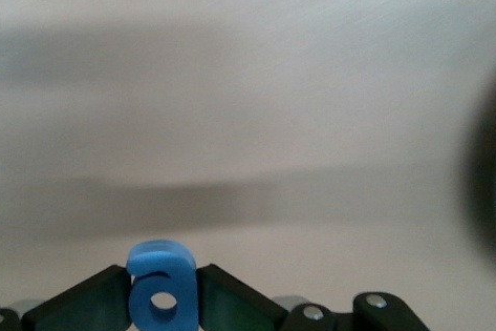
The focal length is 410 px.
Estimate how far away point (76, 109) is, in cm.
21.9
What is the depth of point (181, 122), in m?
0.220
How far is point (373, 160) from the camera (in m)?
0.223
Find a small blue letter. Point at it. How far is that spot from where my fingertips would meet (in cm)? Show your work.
Where the fingertips would meet: pixel (166, 265), depth ≈ 16.4 cm
Small blue letter: pixel (162, 265), depth ≈ 13.2 cm
Ahead = object depth - fingertip depth = 13.2 - 16.4 = -3.2 cm
Right of the fingertips ≈ 0.1 cm
Down from the fingertips ≈ -1.1 cm
Total distance = sqrt(ahead^2 + right^2 + down^2) = sqrt((-3.2)^2 + 0.1^2 + (-1.1)^2) = 3.4 cm
